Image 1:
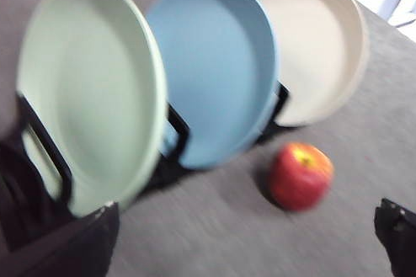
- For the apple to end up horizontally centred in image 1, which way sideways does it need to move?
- Left.
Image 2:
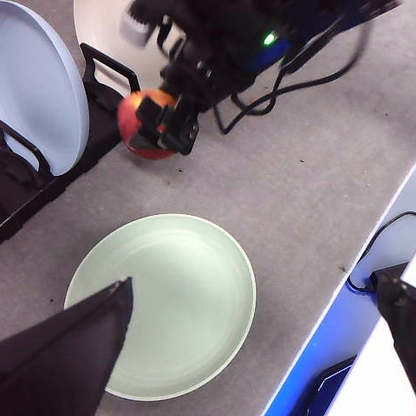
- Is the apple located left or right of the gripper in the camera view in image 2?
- Left.
